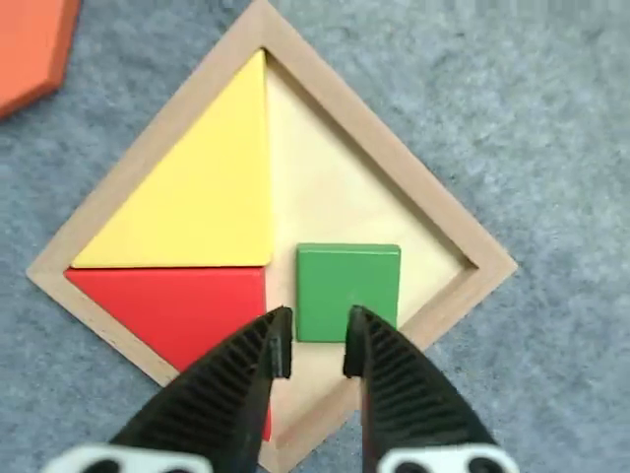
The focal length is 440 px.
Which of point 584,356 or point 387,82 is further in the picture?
point 584,356

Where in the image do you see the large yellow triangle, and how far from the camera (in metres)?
(197, 197), 0.146 metres

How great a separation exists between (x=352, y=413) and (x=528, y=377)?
0.069 metres

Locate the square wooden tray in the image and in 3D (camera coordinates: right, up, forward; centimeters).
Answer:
(394,162), at (2.2, 2.4, 14.4)

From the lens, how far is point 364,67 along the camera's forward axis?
0.478 ft

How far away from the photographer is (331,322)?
0.156 m

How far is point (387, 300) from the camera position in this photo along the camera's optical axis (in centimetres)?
15.4

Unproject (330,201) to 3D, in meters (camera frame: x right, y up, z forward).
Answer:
(0.001, 0.012, 0.154)

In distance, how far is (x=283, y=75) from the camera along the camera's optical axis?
14.2 cm

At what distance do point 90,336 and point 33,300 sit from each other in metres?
0.024

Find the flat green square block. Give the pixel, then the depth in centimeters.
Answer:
(348, 291), 15.3 centimeters

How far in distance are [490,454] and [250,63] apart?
12.1 centimetres

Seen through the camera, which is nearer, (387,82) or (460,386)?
(387,82)

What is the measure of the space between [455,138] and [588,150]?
0.151 ft

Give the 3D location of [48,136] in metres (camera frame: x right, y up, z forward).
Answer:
(-0.094, 0.034, 0.150)

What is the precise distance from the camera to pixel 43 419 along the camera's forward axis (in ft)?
0.576

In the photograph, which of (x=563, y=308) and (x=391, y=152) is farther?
(x=563, y=308)

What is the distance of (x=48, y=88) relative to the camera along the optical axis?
0.141m

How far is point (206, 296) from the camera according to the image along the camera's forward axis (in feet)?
0.505

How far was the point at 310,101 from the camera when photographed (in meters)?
0.144
